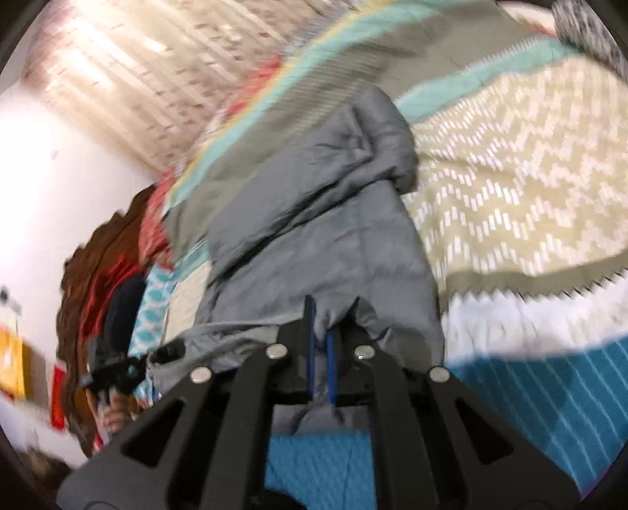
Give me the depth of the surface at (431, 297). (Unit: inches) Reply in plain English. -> Around 6.6 in.
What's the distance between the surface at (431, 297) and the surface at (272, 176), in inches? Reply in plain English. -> About 12.6 in apart.
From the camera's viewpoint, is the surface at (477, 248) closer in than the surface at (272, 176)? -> yes
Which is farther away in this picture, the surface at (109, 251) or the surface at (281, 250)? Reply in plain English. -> The surface at (109, 251) lies farther out.
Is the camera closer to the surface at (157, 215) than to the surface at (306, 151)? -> no
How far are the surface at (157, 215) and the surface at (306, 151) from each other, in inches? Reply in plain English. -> About 36.9 in, straight-line.
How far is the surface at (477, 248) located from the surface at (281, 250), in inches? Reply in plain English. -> It comes to 10.4 in.
